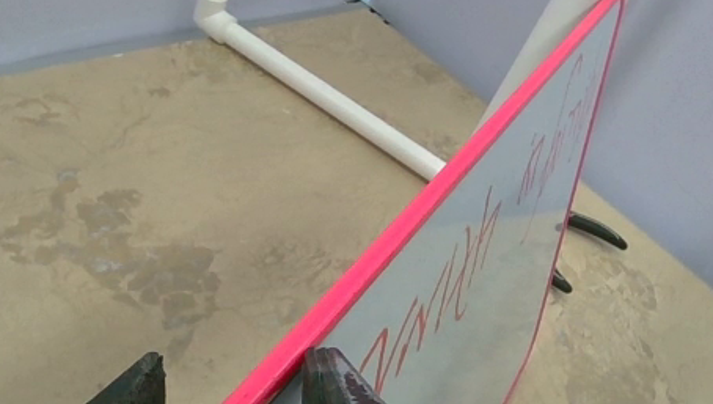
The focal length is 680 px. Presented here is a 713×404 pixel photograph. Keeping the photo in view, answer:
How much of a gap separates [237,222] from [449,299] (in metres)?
0.355

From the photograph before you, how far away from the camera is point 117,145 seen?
0.594 metres

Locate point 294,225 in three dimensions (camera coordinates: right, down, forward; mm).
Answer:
(-57, 22, 606)

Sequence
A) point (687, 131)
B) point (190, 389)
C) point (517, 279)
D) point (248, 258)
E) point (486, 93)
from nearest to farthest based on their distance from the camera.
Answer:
1. point (517, 279)
2. point (190, 389)
3. point (248, 258)
4. point (687, 131)
5. point (486, 93)

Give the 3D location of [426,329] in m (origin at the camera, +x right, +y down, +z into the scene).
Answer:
(0.024, 0.045, 0.237)

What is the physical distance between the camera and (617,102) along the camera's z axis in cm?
85.8

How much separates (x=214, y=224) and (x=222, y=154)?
0.094 metres

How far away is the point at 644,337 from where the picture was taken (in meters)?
0.680

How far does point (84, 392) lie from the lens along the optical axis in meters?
0.418

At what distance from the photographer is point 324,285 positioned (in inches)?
22.36

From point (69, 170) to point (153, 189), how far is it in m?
0.071

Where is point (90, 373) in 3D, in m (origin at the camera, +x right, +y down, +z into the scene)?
(-0.178, 0.114, 0.428)

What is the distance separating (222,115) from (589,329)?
0.413m

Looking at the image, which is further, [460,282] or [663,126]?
[663,126]

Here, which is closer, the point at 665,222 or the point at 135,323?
the point at 135,323

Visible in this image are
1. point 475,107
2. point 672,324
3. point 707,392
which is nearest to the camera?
point 707,392

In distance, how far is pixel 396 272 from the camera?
18.8 centimetres

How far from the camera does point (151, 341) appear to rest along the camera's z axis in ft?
1.524

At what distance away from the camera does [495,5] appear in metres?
0.924

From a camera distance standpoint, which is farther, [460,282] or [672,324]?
[672,324]

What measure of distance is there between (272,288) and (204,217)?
0.088 metres

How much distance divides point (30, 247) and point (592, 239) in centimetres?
57.8

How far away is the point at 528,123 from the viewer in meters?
0.287
